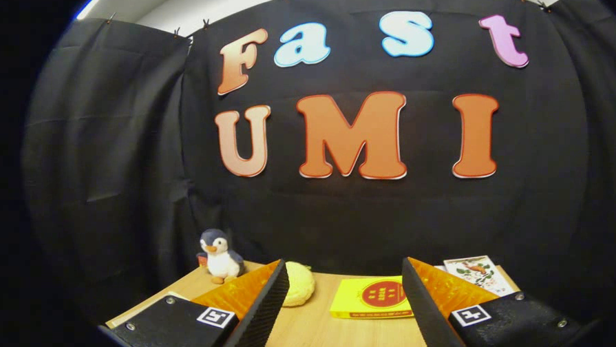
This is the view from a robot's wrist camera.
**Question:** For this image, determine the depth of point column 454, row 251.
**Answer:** 616 millimeters

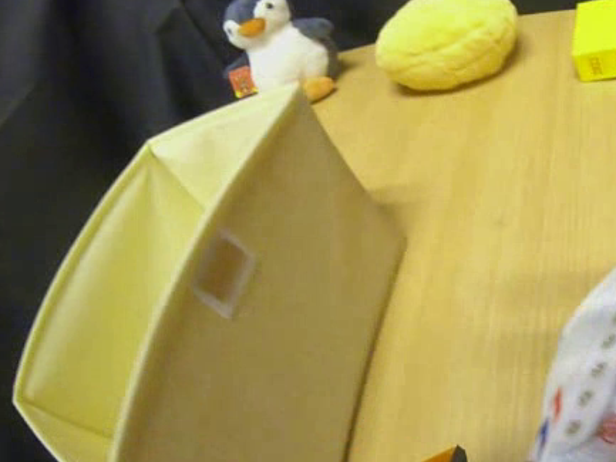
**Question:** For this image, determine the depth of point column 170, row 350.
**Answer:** 197 millimeters

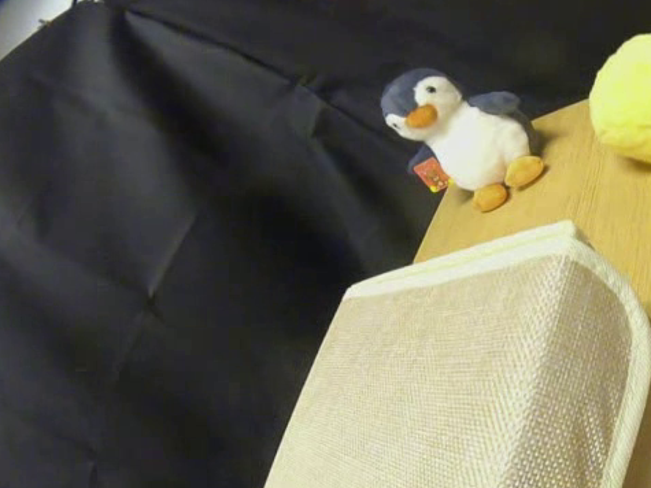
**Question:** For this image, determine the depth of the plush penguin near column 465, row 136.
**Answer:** 544 millimeters

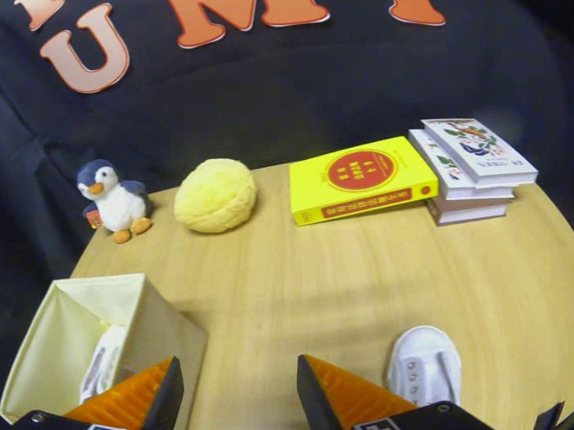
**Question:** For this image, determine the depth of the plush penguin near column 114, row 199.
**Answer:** 564 millimeters

